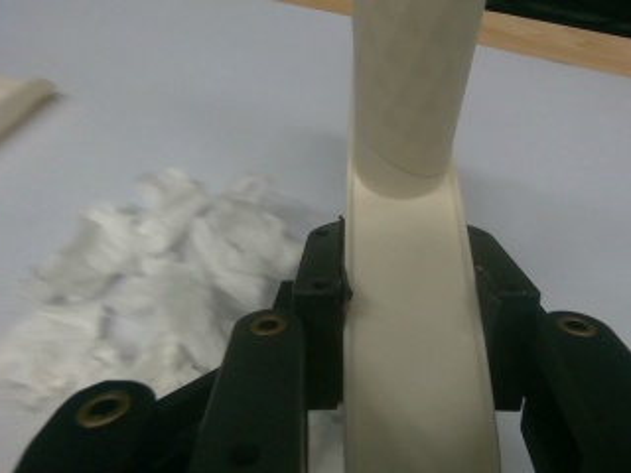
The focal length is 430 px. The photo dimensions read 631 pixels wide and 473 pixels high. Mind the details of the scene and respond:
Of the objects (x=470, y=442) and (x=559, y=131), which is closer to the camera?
(x=470, y=442)

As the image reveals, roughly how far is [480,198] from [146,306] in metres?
0.163

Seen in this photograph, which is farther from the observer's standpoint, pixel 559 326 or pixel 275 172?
pixel 275 172

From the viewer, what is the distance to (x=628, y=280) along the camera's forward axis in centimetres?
18.0

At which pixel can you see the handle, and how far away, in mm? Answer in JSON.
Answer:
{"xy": [415, 296], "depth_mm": 82}

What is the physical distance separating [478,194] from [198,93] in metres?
0.179

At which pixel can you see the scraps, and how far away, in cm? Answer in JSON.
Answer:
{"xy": [144, 286], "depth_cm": 18.9}

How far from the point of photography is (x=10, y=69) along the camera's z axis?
0.962ft

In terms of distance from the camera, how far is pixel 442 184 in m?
0.101

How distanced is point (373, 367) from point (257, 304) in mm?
110

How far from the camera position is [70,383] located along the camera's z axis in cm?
16.5

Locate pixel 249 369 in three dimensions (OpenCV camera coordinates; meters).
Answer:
(-0.009, 0.019, 0.063)

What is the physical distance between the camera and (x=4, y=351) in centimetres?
17.5

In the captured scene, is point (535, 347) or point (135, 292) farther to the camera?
point (135, 292)

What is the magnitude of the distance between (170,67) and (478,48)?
21.1 centimetres

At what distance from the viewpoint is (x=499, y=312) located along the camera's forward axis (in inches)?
2.92

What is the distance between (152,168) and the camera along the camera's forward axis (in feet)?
0.768

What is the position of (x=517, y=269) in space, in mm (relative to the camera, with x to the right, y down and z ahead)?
(40, 7, 82)

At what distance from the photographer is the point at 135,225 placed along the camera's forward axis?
21.0 centimetres
